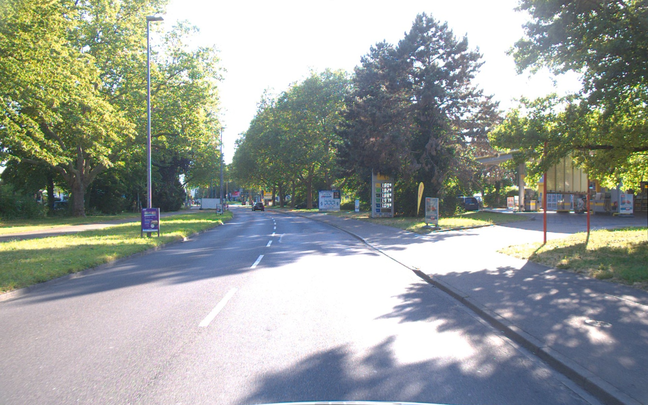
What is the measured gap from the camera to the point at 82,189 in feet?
140

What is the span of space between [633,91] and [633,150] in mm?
2150

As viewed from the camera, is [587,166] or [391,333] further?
[587,166]

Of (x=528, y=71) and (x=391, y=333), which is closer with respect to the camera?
(x=391, y=333)

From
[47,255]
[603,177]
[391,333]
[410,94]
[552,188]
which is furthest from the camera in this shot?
[410,94]

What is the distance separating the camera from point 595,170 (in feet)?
62.5

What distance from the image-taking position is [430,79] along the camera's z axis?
112ft

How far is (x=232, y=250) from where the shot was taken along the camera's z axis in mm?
17355

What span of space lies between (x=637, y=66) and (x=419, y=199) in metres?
21.3

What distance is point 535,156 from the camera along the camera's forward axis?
16566 millimetres

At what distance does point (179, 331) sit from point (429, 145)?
99.1ft

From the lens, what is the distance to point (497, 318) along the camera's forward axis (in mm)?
7208

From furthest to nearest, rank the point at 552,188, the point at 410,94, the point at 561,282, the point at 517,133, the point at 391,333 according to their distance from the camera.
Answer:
the point at 410,94
the point at 552,188
the point at 517,133
the point at 561,282
the point at 391,333

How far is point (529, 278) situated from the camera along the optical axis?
10.3 meters

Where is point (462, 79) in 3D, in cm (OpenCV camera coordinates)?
(890, -766, 3647)

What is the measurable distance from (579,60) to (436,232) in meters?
13.7

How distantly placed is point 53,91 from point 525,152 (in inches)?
768

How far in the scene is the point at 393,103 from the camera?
37790 millimetres

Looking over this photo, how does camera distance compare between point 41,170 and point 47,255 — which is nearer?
point 47,255

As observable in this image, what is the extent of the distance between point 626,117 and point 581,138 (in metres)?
2.32

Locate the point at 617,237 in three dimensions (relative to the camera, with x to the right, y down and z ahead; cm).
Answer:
(997, 126, 1885)

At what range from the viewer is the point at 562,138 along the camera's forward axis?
15.5 meters

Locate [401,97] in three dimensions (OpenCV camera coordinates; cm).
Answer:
(499, -674, 3793)
